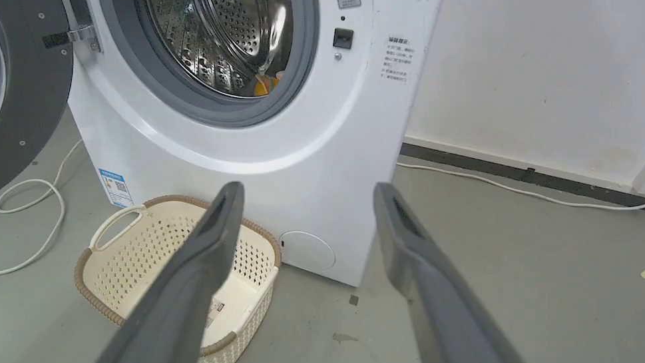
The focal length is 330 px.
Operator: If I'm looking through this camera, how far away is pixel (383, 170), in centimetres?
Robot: Somewhere near 45.7 centimetres.
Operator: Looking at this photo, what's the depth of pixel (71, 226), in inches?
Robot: 28.3 inches.
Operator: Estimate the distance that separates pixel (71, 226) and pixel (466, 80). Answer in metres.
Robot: Best guess: 1.041 metres.
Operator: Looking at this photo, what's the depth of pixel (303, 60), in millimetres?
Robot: Pixel (303, 60) sits about 413 millimetres away.
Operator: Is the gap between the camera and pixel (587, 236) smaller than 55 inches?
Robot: Yep
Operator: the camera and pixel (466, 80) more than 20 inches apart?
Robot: Yep
